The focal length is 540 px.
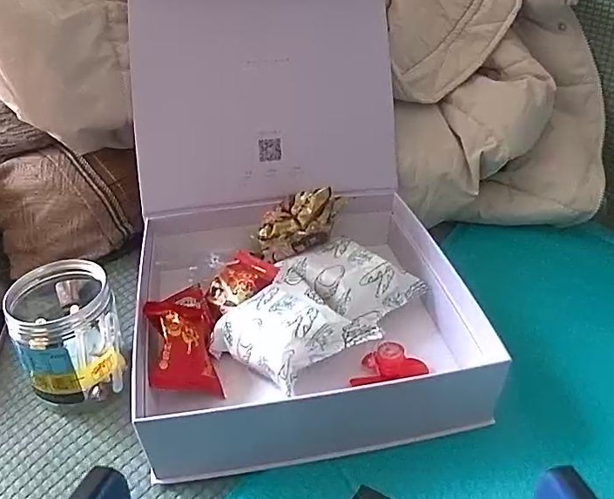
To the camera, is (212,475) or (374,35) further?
(374,35)

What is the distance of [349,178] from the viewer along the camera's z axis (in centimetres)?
46.7

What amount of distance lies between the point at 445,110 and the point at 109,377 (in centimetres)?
38.7

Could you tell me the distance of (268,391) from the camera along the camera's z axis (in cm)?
35.4

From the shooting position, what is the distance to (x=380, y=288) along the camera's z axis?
1.276ft

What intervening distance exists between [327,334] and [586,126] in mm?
406

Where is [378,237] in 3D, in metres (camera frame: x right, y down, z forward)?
(0.066, -0.012, 0.497)

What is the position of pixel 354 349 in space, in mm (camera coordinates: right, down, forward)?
(35, 73, 386)

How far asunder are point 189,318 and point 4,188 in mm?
264

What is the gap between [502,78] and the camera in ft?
1.68

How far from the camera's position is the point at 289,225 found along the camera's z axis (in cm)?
41.4

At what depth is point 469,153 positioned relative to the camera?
481 mm

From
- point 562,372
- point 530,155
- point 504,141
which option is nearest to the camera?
point 562,372

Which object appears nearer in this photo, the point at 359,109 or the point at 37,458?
the point at 37,458

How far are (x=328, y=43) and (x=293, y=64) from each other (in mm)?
36

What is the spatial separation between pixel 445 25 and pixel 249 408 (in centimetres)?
44.5

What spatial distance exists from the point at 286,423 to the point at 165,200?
0.24 meters

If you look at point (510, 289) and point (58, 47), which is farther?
point (510, 289)

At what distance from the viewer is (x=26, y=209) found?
1.527 ft

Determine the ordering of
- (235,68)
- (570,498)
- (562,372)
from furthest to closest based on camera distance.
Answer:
(235,68)
(562,372)
(570,498)

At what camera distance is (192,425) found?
27.3 cm

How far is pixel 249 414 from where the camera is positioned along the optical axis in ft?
0.91

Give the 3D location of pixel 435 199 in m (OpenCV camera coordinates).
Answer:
(0.119, -0.048, 0.492)
